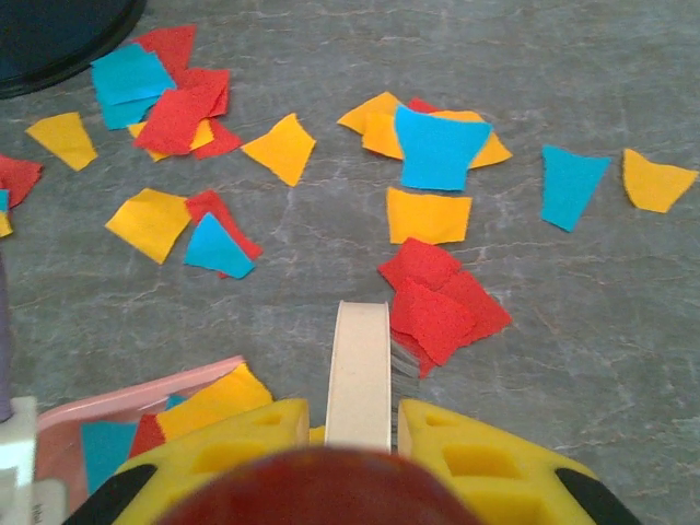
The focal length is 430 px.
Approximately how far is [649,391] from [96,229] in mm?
362

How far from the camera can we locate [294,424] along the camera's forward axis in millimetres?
79

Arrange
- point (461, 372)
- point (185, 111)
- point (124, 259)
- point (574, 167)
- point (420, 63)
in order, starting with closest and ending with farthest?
point (461, 372) → point (124, 259) → point (574, 167) → point (185, 111) → point (420, 63)

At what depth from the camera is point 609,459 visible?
0.224 metres

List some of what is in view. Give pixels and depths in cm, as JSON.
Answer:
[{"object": "dustpan", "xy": [131, 400], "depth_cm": 23.0}, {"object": "brush", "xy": [359, 372], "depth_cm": 15.8}, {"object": "desk", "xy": [613, 328], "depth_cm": 25.5}]

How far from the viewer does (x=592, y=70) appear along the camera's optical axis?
1.146 ft

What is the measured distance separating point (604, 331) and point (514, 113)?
0.176 metres

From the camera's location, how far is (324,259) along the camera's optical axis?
0.279 m

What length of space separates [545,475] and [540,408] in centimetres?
19.6

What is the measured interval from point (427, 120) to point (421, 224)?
0.086 m

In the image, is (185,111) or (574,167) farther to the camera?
(185,111)

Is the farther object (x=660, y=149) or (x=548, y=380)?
(x=660, y=149)

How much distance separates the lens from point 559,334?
25.4 cm

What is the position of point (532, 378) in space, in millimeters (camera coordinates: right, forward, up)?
(102, 244, -69)

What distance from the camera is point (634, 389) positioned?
0.240 m

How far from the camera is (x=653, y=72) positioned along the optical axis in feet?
1.139

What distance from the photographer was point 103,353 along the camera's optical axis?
0.255 meters

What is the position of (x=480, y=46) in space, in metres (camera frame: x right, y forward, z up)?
(0.109, 0.365, 0.183)
